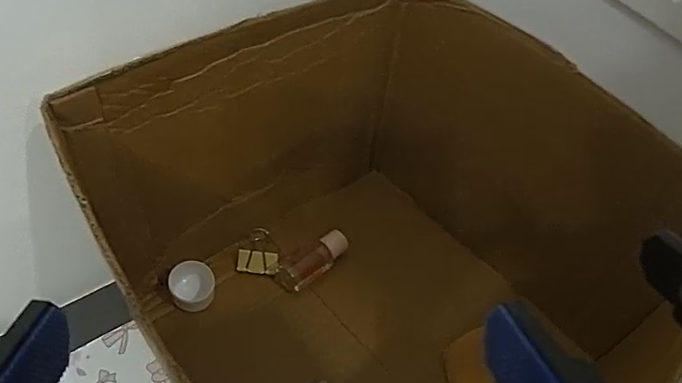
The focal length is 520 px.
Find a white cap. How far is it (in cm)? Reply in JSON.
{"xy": [191, 282], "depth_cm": 38.2}
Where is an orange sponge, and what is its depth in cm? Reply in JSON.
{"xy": [469, 366], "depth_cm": 34.2}
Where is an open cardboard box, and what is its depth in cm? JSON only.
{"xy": [233, 72], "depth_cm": 32.6}
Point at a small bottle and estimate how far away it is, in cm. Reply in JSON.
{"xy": [312, 259], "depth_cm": 40.5}
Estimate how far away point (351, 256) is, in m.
0.429
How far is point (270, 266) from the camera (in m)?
0.415
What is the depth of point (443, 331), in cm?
37.7
